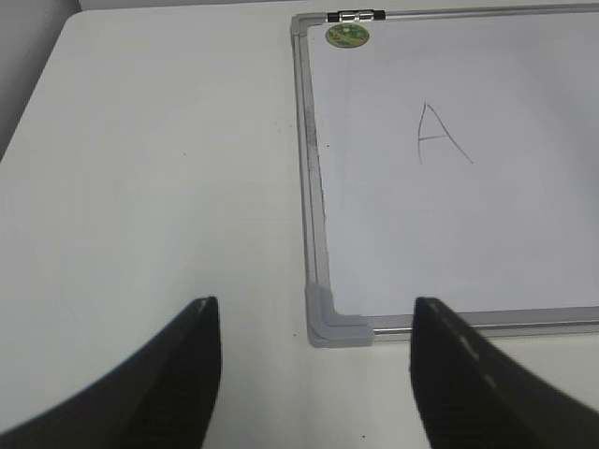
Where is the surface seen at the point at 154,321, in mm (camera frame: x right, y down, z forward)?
(-116, 90, 369)

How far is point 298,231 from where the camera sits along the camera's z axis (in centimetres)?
41.9

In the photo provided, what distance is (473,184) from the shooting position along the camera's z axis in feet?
1.463

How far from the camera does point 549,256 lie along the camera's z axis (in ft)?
1.297

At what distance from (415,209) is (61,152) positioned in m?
0.368

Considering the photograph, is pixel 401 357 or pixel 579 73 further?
pixel 579 73

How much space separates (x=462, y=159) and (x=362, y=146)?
0.331ft

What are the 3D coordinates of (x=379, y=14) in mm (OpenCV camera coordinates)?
(108, -264, 627)

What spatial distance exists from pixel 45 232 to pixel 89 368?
14.6 centimetres

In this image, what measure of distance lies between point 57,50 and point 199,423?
63.3 centimetres

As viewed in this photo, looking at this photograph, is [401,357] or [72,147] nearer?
[401,357]

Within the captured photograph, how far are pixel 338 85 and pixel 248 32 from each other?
0.166 m

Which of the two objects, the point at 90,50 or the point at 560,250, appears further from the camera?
the point at 90,50

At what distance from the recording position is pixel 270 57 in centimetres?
58.5

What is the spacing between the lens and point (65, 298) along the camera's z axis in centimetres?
38.3

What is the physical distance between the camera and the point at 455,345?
0.297 feet

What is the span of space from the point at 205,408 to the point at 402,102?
1.537 feet

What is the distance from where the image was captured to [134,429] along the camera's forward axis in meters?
0.066

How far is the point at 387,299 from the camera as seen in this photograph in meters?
0.374

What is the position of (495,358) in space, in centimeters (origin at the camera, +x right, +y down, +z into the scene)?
(3.6, 2.8, 8.6)

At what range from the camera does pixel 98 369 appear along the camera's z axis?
13.65 inches
